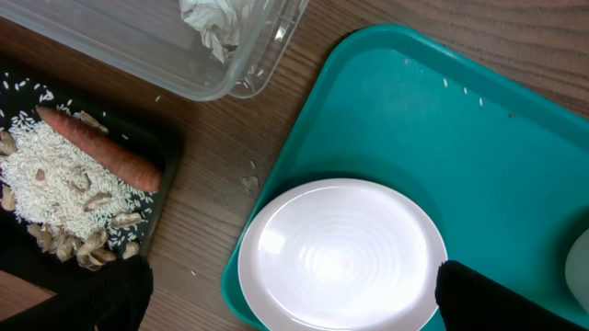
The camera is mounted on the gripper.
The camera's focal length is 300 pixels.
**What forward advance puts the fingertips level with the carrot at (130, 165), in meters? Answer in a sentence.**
Along the tool axis, the carrot at (130, 165) sits beyond the tool tip by 0.150 meters.

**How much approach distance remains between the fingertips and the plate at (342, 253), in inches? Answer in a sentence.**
Measured along the approach axis, the fingertips are short of the plate at (342, 253) by 5.9 inches.

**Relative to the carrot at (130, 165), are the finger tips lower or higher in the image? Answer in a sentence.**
The finger tips are lower in the image.

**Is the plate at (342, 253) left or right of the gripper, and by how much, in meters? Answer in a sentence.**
The off-center distance of the plate at (342, 253) from the gripper centerline is 0.046 meters right.

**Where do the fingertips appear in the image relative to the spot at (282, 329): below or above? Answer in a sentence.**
The fingertips appear above the spot at (282, 329) in the image.

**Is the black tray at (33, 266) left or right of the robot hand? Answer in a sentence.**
In this image, the black tray at (33, 266) sits on the gripper's left.

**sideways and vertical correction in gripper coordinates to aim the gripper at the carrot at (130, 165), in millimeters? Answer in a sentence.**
Aligning the claw with the carrot at (130, 165) in the tool frame takes 136 millimeters left and 36 millimeters down.

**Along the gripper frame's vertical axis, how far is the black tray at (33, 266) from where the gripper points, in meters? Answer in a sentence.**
In the gripper frame, the vertical correction needed to align with the black tray at (33, 266) is 0.151 meters down.

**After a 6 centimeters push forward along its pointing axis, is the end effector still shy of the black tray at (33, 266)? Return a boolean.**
true

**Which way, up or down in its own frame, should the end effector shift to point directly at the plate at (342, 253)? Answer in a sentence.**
In the gripper's own frame, the vertical direction toward the plate at (342, 253) is down.

